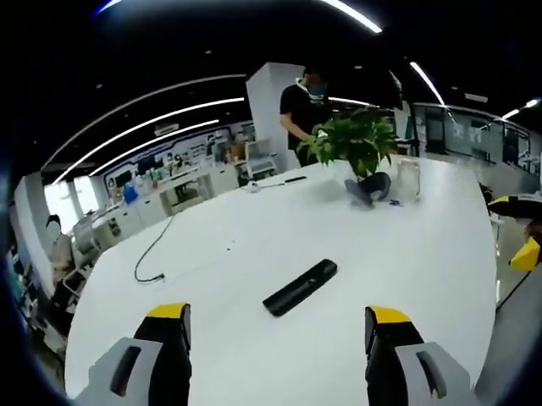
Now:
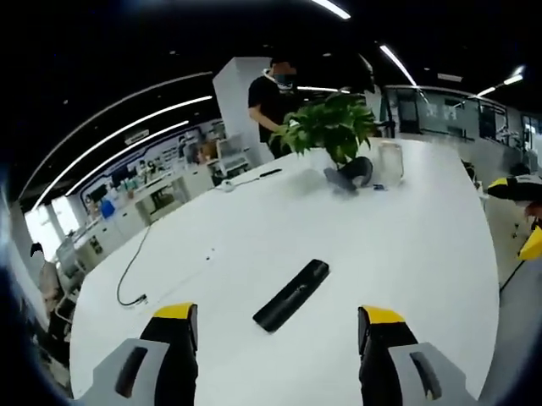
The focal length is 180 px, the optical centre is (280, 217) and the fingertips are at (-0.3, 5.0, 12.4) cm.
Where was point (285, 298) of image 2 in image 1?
[294, 288]
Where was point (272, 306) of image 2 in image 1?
[281, 294]
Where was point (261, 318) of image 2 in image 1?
[269, 303]
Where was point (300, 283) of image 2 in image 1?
[309, 277]
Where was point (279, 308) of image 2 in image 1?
[288, 296]
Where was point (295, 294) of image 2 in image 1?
[304, 286]
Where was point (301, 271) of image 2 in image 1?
[312, 268]
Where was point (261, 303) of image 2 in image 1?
[272, 291]
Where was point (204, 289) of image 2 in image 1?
[220, 275]
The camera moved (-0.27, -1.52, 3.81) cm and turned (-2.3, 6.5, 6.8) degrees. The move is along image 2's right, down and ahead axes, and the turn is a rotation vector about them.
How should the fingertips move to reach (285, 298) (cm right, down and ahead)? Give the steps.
Same point in image 1: (294, 288)
Lens distortion: too large to triangulate
Depth ≈ 25.4 cm
Right of the camera ≈ 0.7 cm
Down from the camera ≈ 12.3 cm
Offset = (right, down, depth) − fingertips = (0.7, 12.3, 25.4) − (-0.3, 5.0, 12.4) = (1.0, 7.3, 13.0) cm
Between the fingers? no
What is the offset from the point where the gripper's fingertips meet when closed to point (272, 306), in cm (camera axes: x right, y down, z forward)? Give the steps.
Same point in image 1: (281, 294)
Lens distortion: too large to triangulate
Depth ≈ 24.5 cm
Right of the camera ≈ -1.3 cm
Down from the camera ≈ 13.4 cm
Offset = (right, down, depth) − fingertips = (-1.3, 13.4, 24.5) − (-0.3, 5.0, 12.4) = (-1.0, 8.4, 12.1) cm
Between the fingers? no
